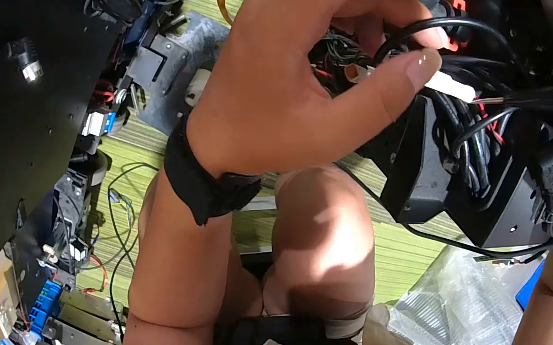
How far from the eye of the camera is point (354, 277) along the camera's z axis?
291 millimetres

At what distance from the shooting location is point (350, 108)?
0.308 feet

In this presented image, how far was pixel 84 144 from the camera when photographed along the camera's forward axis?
490mm

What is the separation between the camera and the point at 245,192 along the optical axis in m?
0.144

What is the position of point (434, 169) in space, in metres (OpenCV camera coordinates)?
(0.091, -0.002, 0.151)

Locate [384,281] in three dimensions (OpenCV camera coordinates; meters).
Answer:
(0.428, 0.429, 1.032)

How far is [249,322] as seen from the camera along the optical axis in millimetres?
342

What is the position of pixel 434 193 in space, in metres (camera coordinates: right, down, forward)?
(0.097, 0.013, 0.159)

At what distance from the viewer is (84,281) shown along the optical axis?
83.3 cm

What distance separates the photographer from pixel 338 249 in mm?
276

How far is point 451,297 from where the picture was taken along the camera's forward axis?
0.868m

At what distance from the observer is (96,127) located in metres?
0.386
